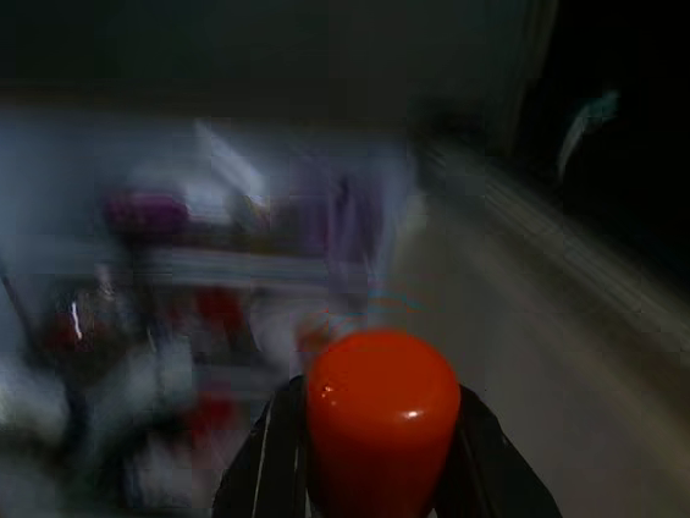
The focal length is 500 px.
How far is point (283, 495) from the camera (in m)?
0.069
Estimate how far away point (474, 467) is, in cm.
7.4
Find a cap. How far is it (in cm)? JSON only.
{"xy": [382, 411], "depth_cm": 7.1}
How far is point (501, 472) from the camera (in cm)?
7.3
